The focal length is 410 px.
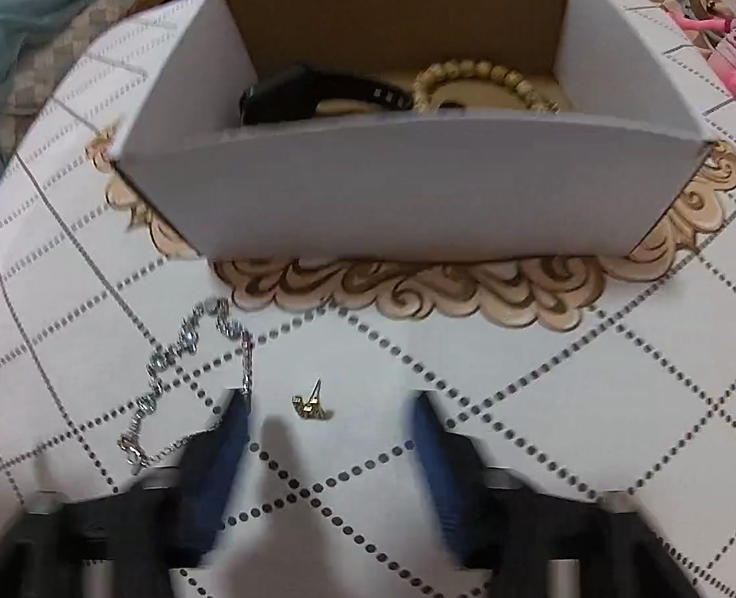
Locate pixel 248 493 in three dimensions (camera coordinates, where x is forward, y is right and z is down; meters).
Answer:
(0.126, -0.040, 0.068)

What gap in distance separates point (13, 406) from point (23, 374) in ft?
0.06

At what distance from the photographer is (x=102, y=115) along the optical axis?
0.23 metres

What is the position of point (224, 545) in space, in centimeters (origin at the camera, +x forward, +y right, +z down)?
(11.9, -4.9, 8.8)

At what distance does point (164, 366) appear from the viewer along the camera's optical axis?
147 millimetres

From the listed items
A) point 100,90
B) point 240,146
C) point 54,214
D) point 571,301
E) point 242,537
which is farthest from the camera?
point 100,90

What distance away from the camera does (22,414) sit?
14.4cm

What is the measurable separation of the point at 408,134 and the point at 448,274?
6.8 centimetres

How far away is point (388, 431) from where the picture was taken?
13.1cm

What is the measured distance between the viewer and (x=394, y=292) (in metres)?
0.15

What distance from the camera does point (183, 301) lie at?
0.16 m

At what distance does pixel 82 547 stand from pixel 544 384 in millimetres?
143

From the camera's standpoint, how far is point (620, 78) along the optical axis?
0.403 ft

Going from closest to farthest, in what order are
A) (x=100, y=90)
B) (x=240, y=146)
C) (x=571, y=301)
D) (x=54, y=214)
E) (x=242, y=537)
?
(x=240, y=146) < (x=242, y=537) < (x=571, y=301) < (x=54, y=214) < (x=100, y=90)

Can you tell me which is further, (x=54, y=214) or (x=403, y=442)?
(x=54, y=214)

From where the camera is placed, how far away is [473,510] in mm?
73

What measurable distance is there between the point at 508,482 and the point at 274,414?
0.09 meters

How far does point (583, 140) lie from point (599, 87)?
0.290 feet

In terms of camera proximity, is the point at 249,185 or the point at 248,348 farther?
the point at 248,348

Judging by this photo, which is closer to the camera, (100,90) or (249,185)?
(249,185)

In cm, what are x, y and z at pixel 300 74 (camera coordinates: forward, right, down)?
(16.0, -2.8, -9.9)

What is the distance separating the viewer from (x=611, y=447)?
119mm
